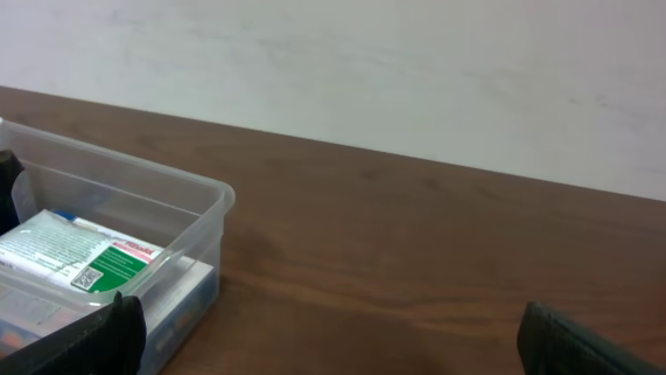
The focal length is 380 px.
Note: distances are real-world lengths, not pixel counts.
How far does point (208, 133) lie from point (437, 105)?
35.9 cm

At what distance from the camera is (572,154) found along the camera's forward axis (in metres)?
0.581

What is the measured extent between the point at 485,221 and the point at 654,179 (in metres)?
0.329

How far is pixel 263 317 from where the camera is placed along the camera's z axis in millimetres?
302

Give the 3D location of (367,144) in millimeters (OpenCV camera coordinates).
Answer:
(57, -70, 618)

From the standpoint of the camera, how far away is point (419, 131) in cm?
59.6

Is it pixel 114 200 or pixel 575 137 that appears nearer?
pixel 114 200

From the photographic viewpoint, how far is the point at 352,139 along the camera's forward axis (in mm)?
618

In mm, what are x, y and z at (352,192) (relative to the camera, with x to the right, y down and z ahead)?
(26, 6, 498)

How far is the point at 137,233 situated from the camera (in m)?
0.339

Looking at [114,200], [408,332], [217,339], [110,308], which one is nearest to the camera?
[110,308]

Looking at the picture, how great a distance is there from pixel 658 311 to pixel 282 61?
1.783 ft

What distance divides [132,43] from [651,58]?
2.459 feet

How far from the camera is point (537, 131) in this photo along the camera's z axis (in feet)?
1.876

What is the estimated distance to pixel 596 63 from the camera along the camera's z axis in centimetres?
51.9

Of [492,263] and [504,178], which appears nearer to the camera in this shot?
[492,263]

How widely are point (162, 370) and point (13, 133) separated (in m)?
0.248

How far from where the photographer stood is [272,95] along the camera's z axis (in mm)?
599

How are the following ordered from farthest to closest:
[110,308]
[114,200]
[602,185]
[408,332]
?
[602,185], [114,200], [408,332], [110,308]

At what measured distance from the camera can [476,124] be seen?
0.579 meters

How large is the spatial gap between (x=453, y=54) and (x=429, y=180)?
181 millimetres

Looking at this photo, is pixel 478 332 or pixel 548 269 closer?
pixel 478 332

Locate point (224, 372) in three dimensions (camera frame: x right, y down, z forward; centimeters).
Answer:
(-7.5, 12.7, 25.8)
